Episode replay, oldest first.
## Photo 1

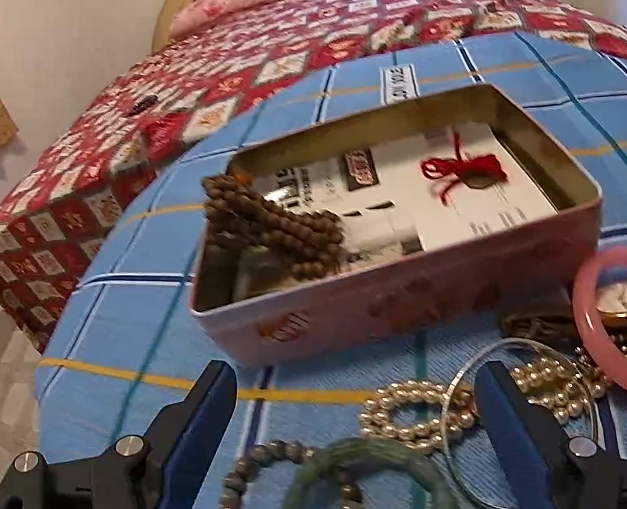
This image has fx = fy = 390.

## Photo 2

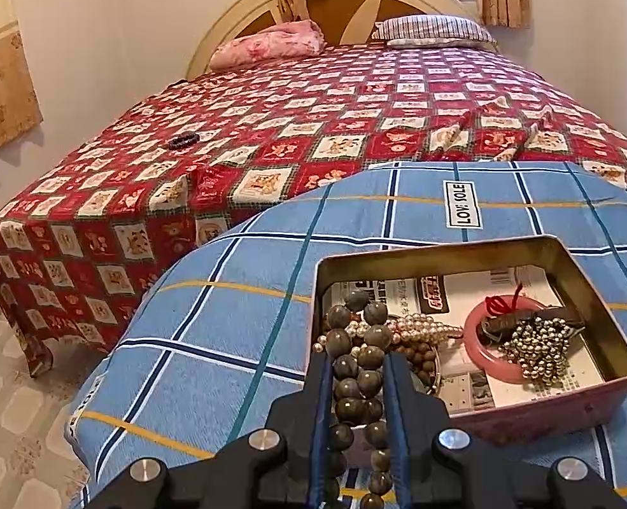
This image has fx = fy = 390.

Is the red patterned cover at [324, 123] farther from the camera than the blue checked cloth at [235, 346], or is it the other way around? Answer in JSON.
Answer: {"value": "red patterned cover"}
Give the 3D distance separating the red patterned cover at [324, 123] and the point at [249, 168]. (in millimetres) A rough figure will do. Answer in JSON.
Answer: {"value_mm": 194}
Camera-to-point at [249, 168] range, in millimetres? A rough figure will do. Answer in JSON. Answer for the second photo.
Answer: {"value_mm": 615}
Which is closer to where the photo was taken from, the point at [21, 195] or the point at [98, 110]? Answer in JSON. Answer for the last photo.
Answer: {"value": "point at [21, 195]"}
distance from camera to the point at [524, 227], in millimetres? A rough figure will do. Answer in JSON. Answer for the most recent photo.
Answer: {"value_mm": 358}
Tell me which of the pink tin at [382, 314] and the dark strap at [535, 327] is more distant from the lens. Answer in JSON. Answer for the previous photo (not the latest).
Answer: {"value": "pink tin"}
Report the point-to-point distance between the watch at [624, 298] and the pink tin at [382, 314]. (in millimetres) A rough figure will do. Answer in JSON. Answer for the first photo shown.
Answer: {"value_mm": 111}
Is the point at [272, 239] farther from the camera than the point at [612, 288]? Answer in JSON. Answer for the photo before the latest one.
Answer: {"value": true}
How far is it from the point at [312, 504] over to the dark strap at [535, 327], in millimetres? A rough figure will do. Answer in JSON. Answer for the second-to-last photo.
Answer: {"value_mm": 117}
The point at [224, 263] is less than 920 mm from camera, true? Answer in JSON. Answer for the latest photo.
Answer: {"value": true}
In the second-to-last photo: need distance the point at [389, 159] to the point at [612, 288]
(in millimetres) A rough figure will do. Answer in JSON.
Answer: {"value_mm": 181}
